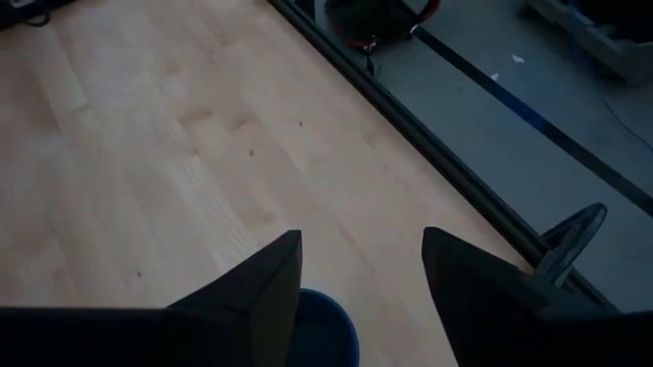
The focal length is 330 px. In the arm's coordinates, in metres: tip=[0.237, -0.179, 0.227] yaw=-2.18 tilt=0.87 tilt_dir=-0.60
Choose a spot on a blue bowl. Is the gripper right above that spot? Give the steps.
Blue bowl: pixel (325, 328)
Spot straight below the gripper: (348, 305)
Offset right in the picture ~ -0.015 m
Offset up in the picture ~ -0.010 m
Picture right, in the arm's axes = (cos(yaw), sin(yaw)) = (cos(-2.18), sin(-2.18)) = (-0.572, -0.820)
Picture up, in the arm's axes = (-sin(yaw), cos(yaw)) = (0.820, -0.572)
Move = offset right * picture right + offset up * picture up = -0.015 * (-0.572, -0.820) + (-0.010) * (0.820, -0.572) = (0.000, 0.018) m
New position = tip + move = (0.237, -0.179) + (0.000, 0.018) = (0.237, -0.161) m
Length of the move = sqrt(0.000**2 + 0.018**2) = 0.018 m
Lined up (within 0.02 m)? 0.018 < 0.02, so yes
